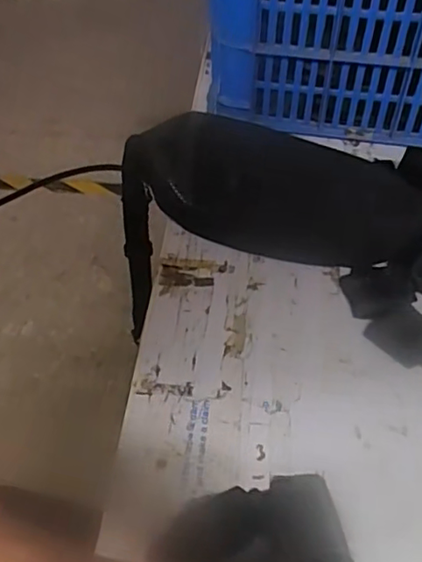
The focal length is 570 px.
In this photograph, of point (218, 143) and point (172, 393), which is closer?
point (172, 393)

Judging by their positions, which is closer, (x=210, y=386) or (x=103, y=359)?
(x=210, y=386)

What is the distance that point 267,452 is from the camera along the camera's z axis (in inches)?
16.52

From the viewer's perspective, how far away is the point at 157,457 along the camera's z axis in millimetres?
420

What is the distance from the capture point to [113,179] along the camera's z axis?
1807mm

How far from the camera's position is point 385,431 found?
428mm

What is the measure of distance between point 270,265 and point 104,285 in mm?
1081

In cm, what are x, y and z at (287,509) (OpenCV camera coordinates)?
(5.0, 14.9, 38.6)

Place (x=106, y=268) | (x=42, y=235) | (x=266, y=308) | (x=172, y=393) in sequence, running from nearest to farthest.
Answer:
(x=172, y=393) → (x=266, y=308) → (x=106, y=268) → (x=42, y=235)

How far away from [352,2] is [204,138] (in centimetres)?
19.5

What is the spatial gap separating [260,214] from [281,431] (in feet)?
0.63

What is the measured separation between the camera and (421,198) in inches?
18.82

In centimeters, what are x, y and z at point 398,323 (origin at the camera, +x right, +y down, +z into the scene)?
(15.6, 3.4, 47.9)

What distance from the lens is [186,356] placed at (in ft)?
1.54

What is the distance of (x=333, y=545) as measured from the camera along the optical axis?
364 millimetres

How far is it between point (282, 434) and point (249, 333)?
0.291 ft

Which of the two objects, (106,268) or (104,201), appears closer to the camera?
(106,268)

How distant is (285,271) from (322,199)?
0.08 meters

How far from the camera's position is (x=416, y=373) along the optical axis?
0.46 metres

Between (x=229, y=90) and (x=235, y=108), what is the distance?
24 mm

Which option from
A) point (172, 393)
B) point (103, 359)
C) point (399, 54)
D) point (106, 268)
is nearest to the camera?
point (172, 393)

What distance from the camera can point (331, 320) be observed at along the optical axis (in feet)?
1.60

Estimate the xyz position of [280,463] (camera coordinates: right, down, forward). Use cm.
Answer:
(4.9, 12.8, 41.3)
